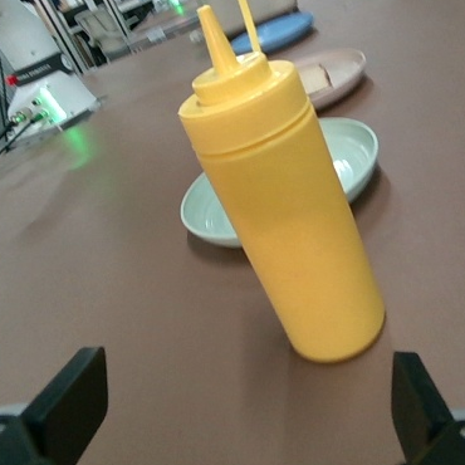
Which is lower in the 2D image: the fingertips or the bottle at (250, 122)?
The fingertips are lower in the 2D image.
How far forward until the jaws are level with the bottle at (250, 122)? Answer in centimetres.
5.1 centimetres ahead.
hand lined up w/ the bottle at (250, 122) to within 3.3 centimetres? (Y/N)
N
